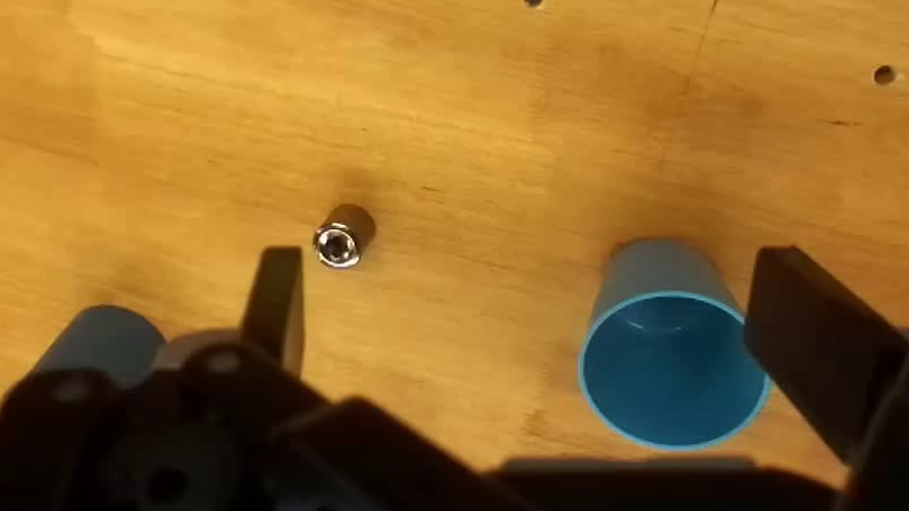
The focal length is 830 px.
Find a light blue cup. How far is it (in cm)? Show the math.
Position in the image: (676, 383)
Endpoints: (614, 256), (708, 445)
Apparent size = √((708 - 614)² + (445 - 256)²) = 211 px
Real size ≈ 9.4 cm
Depth = focal length × real size / apparent size = 830 × 9.4 / 211 = 37.0 cm
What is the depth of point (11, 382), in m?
0.558
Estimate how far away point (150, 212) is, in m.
0.487
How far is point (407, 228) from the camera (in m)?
0.452
